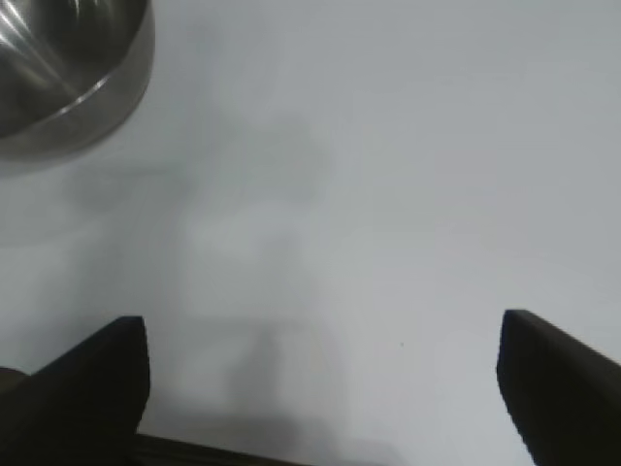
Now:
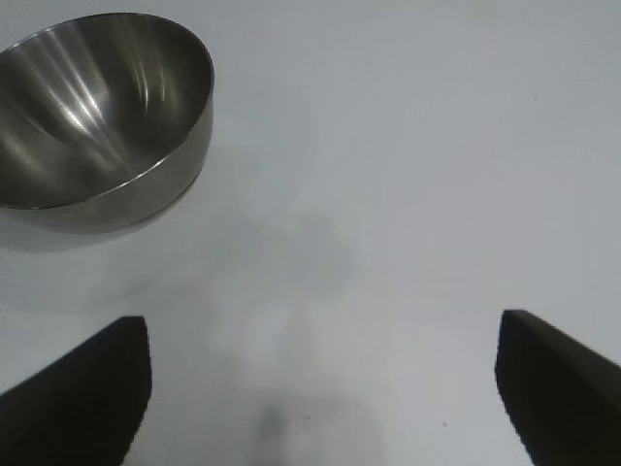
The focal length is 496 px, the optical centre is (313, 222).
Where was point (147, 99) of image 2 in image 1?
[77, 3]
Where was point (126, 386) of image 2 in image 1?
on the gripper
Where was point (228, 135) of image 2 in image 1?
[175, 42]
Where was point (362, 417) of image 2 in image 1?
[327, 342]
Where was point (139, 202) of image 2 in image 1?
[79, 133]
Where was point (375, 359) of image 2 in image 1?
[340, 286]
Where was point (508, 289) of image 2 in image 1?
[472, 209]
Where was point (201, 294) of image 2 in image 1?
[159, 226]
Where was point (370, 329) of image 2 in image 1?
[334, 256]
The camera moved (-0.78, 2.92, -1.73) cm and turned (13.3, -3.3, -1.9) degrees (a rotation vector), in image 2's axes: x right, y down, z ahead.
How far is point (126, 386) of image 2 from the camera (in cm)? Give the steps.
Match in image 1: it moves with the camera, so can't triangulate
Depth ≈ 10.8 cm
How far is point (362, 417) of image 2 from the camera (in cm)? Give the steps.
Match in image 1: (327, 342)
Lens distortion: small
Corrected for the turn = (327, 342) rotated by (-13.3, 3.3, 1.9) degrees = (352, 475)
Disparity in y = 475 − 417 = 58 px
Pixels from centre = 475 − 222 = 253 px
Depth = (focal length × move down − pixels from centre × move ahead) / disparity = (496 × 2.92 − 253 × (-1.73)) / 58 = (1448.32 − (-437.69)) / 58 = 1886.01 / 58 = 32.5 cm
